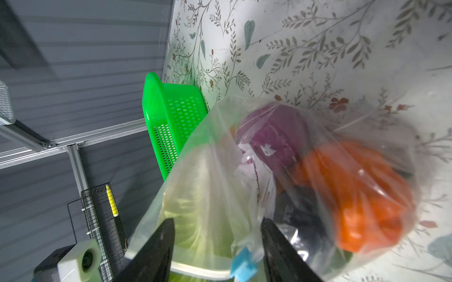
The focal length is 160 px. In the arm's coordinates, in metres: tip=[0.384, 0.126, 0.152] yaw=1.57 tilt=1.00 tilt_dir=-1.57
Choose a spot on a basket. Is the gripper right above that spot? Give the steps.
Basket: at (175, 112)
Going straight down, the gripper lands at: (329, 154)
Gap right in the picture ~ -0.214 m
Gap up in the picture ~ -0.003 m
Picture right, in the arm's axes = (cos(yaw), sin(yaw)) = (cos(1.57), sin(1.57)) = (0.001, 1.000)
Picture up, in the arm's axes = (-sin(yaw), cos(yaw)) = (-1.000, 0.001)
Move = gap right * picture right + gap up * picture up = -0.214 * (0.001, 1.000) + (-0.003) * (-1.000, 0.001) = (0.003, -0.214) m
Target = tip + move = (0.384, 0.126) + (0.003, -0.214) = (0.387, -0.088) m
Length of the move = sqrt(0.003**2 + (-0.214)**2) = 0.214 m
Lined up (within 0.02 m)? 0.214 >= 0.02, so no
